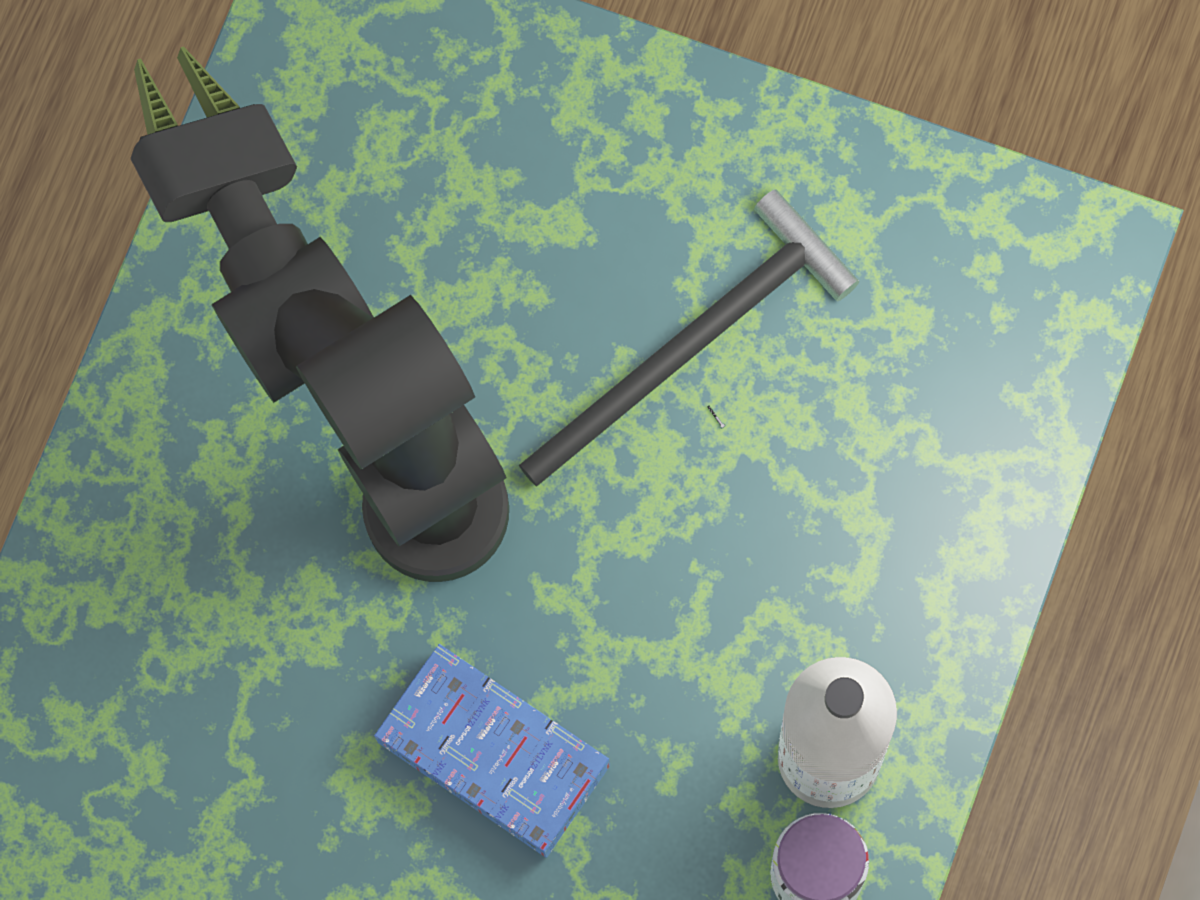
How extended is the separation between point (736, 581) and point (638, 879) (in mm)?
270

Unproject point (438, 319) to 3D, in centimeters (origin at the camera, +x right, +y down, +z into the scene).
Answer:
(-14.2, -11.4, 313.8)

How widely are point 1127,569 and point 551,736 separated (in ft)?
3.687

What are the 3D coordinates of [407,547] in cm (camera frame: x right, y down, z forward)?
(-16.4, 8.3, 305.5)

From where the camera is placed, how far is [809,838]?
2.909m

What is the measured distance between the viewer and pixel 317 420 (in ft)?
10.234

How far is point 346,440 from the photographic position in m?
2.710

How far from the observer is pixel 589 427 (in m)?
3.086

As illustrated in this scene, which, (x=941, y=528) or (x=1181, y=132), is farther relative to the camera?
(x=1181, y=132)

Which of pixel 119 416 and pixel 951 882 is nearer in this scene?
pixel 119 416

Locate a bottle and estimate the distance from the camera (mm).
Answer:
(835, 731), 2769 mm

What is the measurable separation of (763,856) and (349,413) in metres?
0.587

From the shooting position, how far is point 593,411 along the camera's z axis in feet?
10.137

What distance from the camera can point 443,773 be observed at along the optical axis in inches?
118.21

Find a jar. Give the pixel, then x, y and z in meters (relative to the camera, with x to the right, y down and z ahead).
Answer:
(819,860), at (0.178, 0.333, 2.905)

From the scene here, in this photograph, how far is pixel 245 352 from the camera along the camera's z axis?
9.334 feet

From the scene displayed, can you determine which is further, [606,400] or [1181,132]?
[1181,132]

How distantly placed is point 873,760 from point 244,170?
70.1 cm

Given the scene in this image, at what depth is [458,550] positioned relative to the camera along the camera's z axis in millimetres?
3054
